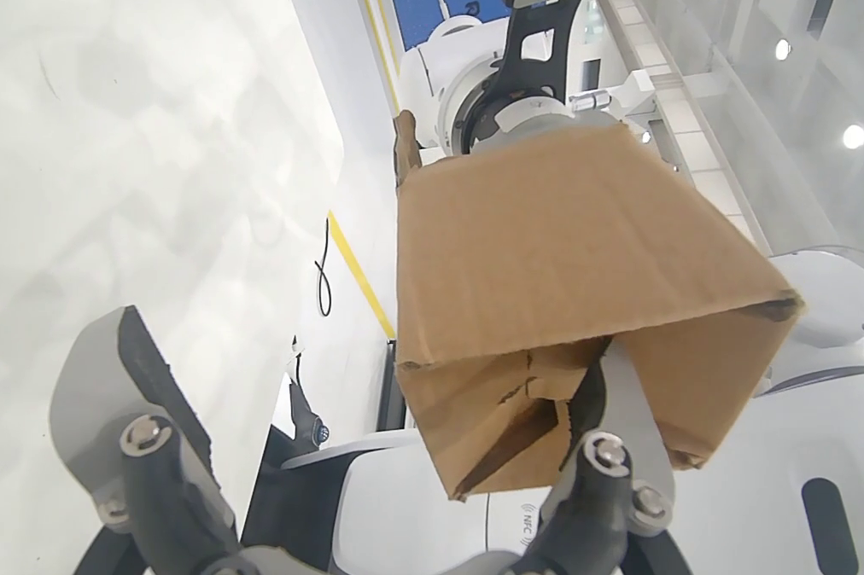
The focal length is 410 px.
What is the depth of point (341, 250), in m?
2.08
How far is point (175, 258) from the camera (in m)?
0.29
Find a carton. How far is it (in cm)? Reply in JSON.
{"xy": [545, 246], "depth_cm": 10.1}
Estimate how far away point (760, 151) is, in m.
3.80
